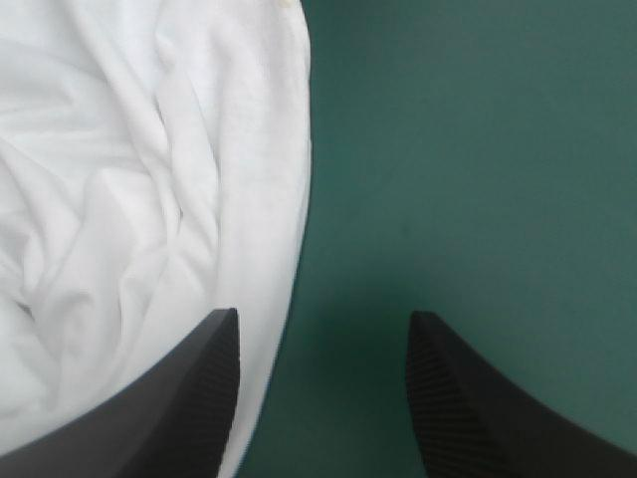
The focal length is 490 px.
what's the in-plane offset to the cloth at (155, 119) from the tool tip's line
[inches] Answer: Left 2.9 inches / up 1.4 inches.
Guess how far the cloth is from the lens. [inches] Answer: Roughly 8.6 inches.
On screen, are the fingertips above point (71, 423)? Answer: Yes.
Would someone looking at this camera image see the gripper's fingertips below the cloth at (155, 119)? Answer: Yes.
